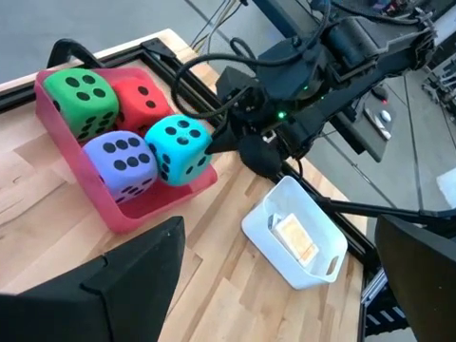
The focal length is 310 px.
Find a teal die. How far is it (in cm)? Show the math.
Pixel: (179, 138)
Edge pixels: (169, 116), (194, 178)
Span in the image = sqrt((194 - 169)**2 + (178 - 116)**2) = 67 px
Actual span ~ 10.3 cm
Distance from the camera = focal length * actual span / span in the image = 310 * 10.3 / 67 = 47.7 cm
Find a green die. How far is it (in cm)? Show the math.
Pixel: (79, 90)
Edge pixels: (61, 113), (108, 83)
Span in the image = sqrt((108 - 61)**2 + (113 - 83)**2) = 56 px
Actual span ~ 8.3 cm
Distance from the camera = focal length * actual span / span in the image = 310 * 8.3 / 56 = 45.9 cm
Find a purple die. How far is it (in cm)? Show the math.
Pixel: (120, 153)
Edge pixels: (107, 133), (142, 191)
Span in the image = sqrt((142 - 107)**2 + (191 - 133)**2) = 68 px
Actual span ~ 9.2 cm
Distance from the camera = focal length * actual span / span in the image = 310 * 9.2 / 68 = 41.9 cm
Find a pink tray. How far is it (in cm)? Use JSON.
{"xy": [123, 217], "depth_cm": 40.3}
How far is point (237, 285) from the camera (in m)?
0.518
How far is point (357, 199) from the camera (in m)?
2.697
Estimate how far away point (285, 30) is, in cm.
101.9
